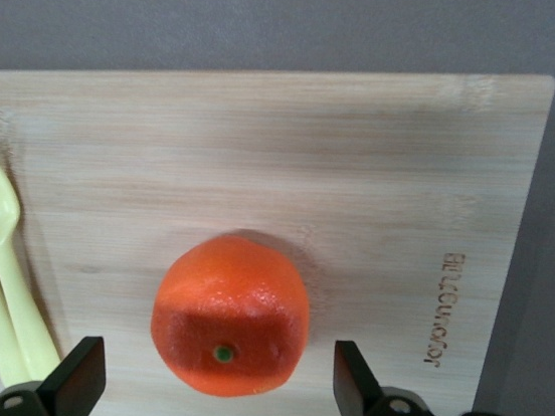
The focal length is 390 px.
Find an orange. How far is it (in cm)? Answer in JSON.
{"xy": [231, 304], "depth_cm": 16.0}
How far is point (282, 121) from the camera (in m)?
0.185
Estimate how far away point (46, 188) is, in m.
0.210
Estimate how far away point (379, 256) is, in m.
0.200
